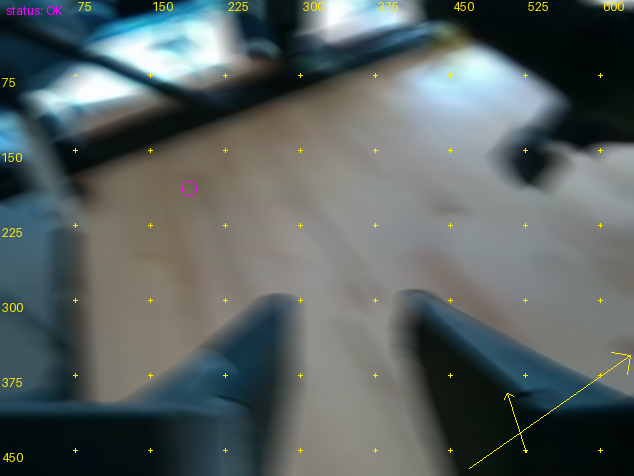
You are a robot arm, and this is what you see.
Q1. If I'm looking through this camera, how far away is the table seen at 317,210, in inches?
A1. 19.1 inches

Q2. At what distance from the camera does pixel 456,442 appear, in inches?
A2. 3.1 inches

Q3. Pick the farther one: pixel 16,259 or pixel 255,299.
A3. Pixel 16,259

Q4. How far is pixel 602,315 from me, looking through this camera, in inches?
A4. 13.9 inches

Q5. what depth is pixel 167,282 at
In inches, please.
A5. 17.6 inches

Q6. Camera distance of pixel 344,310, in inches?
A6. 15.5 inches

